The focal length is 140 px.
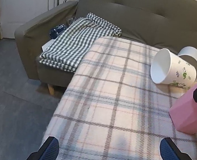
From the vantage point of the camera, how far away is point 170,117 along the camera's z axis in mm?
202

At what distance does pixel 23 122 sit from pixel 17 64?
2.051ft

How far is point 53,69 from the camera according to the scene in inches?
25.21

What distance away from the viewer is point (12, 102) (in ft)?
2.58

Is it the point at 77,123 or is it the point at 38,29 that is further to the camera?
the point at 38,29

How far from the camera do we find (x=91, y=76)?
250mm

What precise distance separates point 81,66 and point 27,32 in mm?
493

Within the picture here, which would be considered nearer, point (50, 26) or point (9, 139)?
point (9, 139)

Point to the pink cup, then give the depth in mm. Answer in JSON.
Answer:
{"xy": [196, 109], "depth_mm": 153}

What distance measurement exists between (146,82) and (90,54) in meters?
0.14

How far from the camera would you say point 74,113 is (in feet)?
0.61

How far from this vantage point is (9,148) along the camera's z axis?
559 mm

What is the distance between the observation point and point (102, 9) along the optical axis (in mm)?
888

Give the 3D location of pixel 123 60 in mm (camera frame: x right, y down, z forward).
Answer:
(56, -44, 306)

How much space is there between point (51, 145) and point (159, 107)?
18.6cm

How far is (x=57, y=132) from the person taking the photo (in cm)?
16.1

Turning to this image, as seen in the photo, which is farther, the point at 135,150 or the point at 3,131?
the point at 3,131

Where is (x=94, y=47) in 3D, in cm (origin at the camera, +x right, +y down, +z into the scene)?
(-1.1, -8.0, 33.5)
